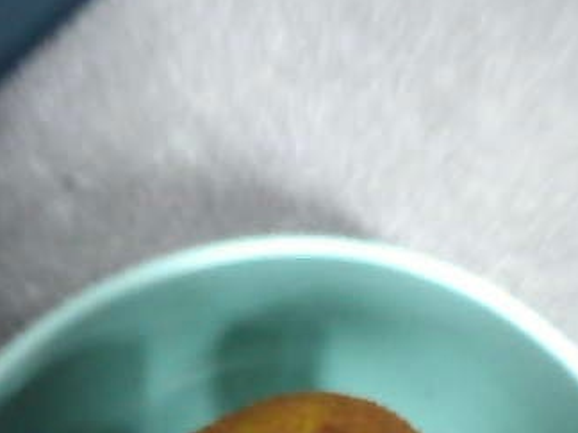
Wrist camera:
Prompt: how far away is the spot at x=213, y=321 from the camera in this shot
Roughly is fine.
Response: 14 cm

Prompt: how far away is the spot at x=484, y=9 from the camera in this shot
Roughly is fine.
Response: 20 cm

Prompt: how far away is the spot at x=165, y=15 from the camera in this shot
Roughly is fine.
Response: 19 cm

Prompt: how far away is the spot at x=2, y=22 from the camera in this shot
Roughly is fine.
Response: 18 cm

Prompt: how far away is the spot at x=93, y=52 from the camera in this shot
Roughly is fine.
Response: 18 cm

Prompt: how far away is the spot at x=9, y=230 from the camera in this shot
Roughly is fine.
Response: 17 cm

Prompt: What's the camera's distance to the spot at x=211, y=366? Roughly is fine.
Response: 16 cm

